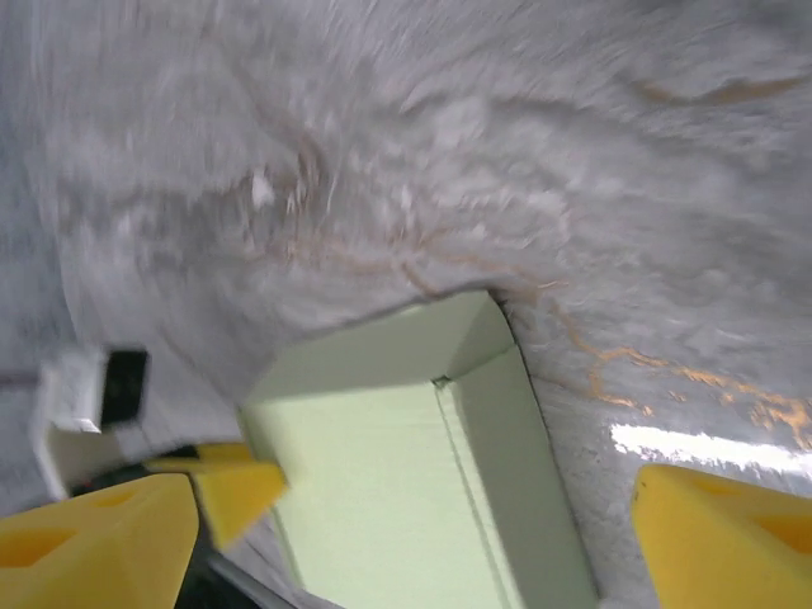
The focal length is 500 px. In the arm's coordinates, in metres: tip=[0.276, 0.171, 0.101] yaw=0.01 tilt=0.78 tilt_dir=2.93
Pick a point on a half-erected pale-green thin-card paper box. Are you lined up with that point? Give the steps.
Half-erected pale-green thin-card paper box: at (399, 421)
Where the gripper would land if it went straight down: (605, 358)
Error right in the image ≈ -0.050 m
Error up in the image ≈ -0.022 m
Image right, in the arm's axes = (cos(yaw), sin(yaw)) = (cos(0.01), sin(0.01)) = (1.000, 0.010)
Image up, in the arm's axes = (-sin(yaw), cos(yaw)) = (-0.010, 1.000)
Move = error right × image right + error up × image up = -0.050 × (1.000, 0.010) + (-0.022) × (-0.010, 1.000) = (-0.050, -0.022) m
Goal = tip + move = (0.276, 0.171) + (-0.050, -0.022) = (0.226, 0.149) m
Distance to move = √((-0.050)² + (-0.022)²) = 0.055 m
Lined up (within 0.02 m)? 0.055 ≥ 0.02, so no
